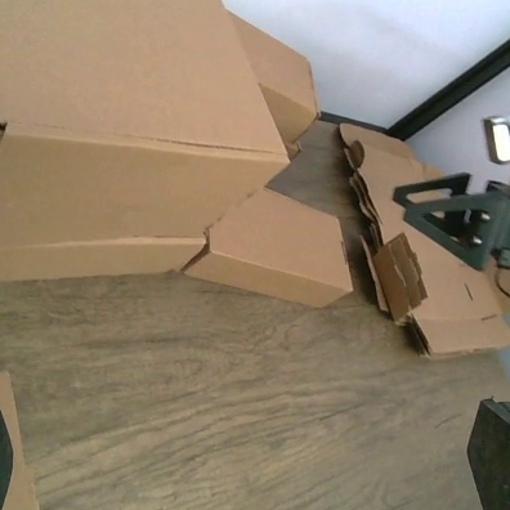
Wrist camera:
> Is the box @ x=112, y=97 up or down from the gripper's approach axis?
Up
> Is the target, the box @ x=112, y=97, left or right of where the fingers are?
Left
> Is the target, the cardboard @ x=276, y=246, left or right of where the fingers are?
Right
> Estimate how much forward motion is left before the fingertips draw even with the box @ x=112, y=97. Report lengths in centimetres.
Approx. 19.6 cm
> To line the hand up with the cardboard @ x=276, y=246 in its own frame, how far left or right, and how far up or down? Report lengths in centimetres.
Right: 3.7 cm, then down: 13.2 cm
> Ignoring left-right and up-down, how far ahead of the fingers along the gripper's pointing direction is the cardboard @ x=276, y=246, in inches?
Approx. 14.8 in
